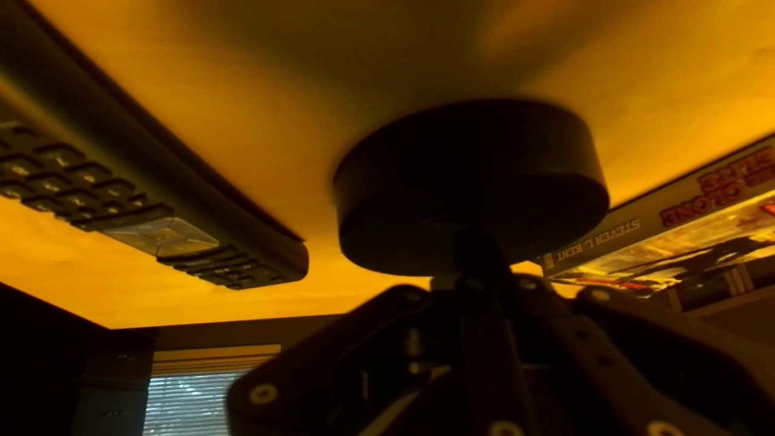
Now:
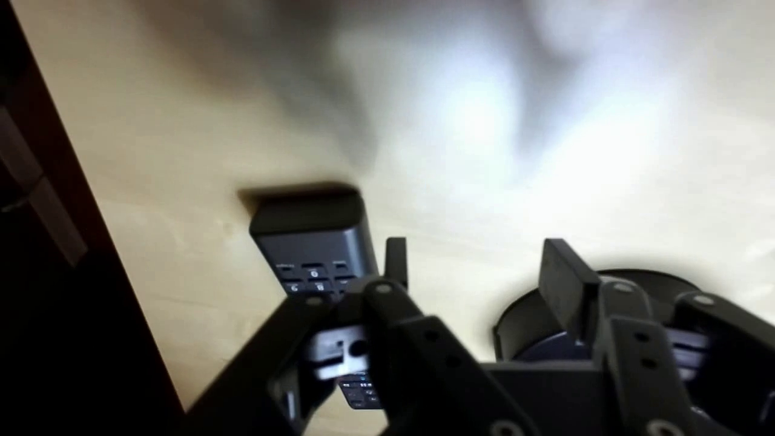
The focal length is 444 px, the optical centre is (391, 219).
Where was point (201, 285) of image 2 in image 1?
out of view
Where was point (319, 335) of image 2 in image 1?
on the gripper
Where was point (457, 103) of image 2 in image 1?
out of view
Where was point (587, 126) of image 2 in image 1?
out of view
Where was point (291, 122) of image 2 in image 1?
out of view
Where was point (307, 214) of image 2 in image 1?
out of view
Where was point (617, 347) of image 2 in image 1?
on the gripper
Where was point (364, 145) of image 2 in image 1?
out of view
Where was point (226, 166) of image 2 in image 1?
out of view
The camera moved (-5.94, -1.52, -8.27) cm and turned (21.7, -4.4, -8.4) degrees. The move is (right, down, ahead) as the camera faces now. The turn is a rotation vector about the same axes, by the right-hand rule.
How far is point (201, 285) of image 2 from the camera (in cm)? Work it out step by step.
Same point in image 1: out of view, so can't triangulate
Estimated depth ≈ 26.5 cm
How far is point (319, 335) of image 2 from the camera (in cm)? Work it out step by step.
Same point in image 1: it moves with the camera, so can't triangulate
Estimated depth ≈ 10.9 cm
